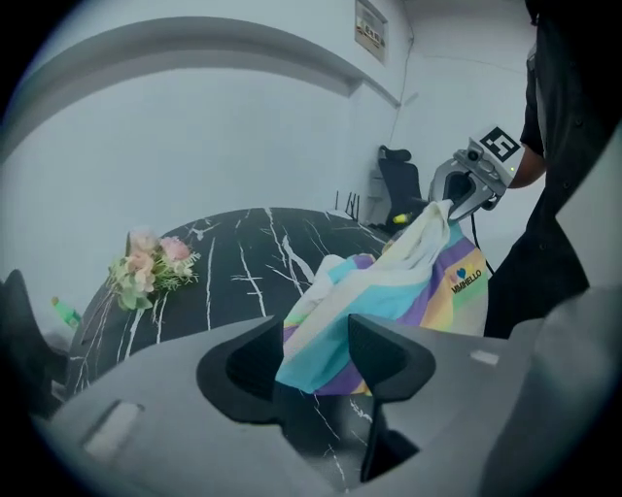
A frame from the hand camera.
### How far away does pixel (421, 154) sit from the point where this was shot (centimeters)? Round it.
Depth: 100 centimeters.

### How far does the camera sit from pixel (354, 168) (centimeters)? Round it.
I'd estimate 114 centimeters.

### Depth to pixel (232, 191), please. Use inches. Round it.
It's about 27 inches away.

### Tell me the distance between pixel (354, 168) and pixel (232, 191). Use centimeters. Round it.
The distance is about 96 centimeters.

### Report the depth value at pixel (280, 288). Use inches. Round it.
Somewhere near 9 inches.

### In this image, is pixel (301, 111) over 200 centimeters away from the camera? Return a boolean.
False

